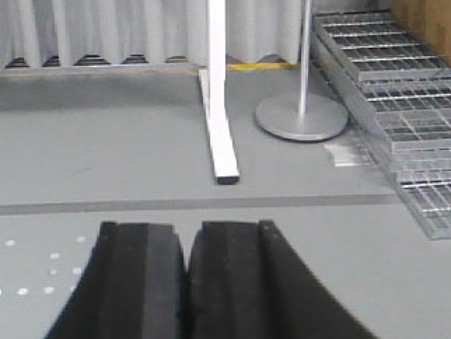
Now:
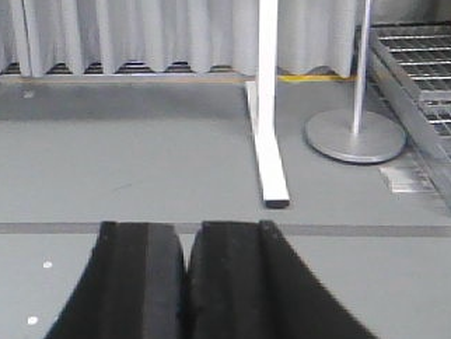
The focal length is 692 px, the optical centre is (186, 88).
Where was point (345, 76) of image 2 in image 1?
[293, 63]
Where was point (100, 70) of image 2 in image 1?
[57, 63]
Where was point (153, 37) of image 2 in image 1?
[109, 29]
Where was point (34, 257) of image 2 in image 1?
out of view
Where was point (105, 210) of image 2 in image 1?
[67, 192]
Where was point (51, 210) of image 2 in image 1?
[12, 194]
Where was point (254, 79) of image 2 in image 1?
[206, 67]
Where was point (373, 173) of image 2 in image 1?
[317, 149]
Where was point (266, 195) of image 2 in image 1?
[218, 172]
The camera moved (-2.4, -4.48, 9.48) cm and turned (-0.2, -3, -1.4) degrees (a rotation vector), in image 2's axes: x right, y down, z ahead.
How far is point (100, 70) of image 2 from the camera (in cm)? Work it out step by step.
In image 1: (57, 63)
Lens distortion: small
Corrected for the turn = (57, 63) rotated by (0.2, 3, 1.4) degrees = (95, 58)
Shift in y = 58 - 70 = -12 px
Pixels from centre = 58 - 88 = -30 px
Depth = (focal length * move down - pixels from centre * move ahead) / shift = (692 * (-4.48) - (-30) * 9.48) / (-12) = (-3100.16 - (-284.4)) / (-12) = -2815.76 / (-12) = 234.6 cm
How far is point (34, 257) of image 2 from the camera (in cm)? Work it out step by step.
In image 1: out of view, so can't triangulate
Estimated depth: about 153.7 cm
